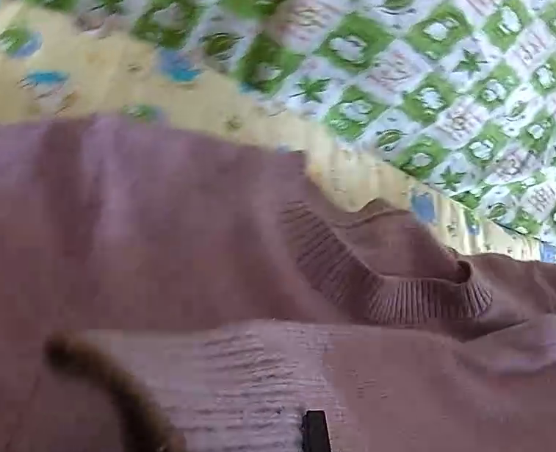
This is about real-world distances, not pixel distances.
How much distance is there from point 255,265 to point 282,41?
0.165m

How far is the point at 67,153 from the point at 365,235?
0.157 metres

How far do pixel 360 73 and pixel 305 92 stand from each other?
43 millimetres

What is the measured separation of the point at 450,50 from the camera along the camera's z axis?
0.996 ft

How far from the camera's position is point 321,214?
0.801 feet

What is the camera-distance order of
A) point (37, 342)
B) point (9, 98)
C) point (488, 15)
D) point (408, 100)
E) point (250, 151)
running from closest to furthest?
point (37, 342), point (9, 98), point (250, 151), point (488, 15), point (408, 100)

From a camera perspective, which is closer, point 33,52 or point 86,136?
point 86,136

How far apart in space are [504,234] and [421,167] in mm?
122

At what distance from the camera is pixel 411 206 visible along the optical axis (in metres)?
0.359

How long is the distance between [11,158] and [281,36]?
0.621 feet

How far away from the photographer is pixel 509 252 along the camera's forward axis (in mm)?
412

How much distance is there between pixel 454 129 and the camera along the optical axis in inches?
14.07

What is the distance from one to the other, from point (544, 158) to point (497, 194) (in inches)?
2.46

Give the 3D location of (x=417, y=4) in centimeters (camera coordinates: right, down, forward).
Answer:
(9.2, -15.5, 27.5)

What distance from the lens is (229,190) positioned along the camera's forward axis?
8.82 inches

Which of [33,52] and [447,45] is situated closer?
[33,52]

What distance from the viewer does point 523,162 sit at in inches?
15.18

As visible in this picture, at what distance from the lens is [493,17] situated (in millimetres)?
288

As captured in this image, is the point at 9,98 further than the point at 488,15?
No

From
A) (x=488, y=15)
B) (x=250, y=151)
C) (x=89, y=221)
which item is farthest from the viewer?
(x=488, y=15)

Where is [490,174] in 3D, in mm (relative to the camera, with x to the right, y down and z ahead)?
(196, -54, 389)

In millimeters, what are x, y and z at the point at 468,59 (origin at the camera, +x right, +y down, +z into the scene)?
(142, -133, 310)

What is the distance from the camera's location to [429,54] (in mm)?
305
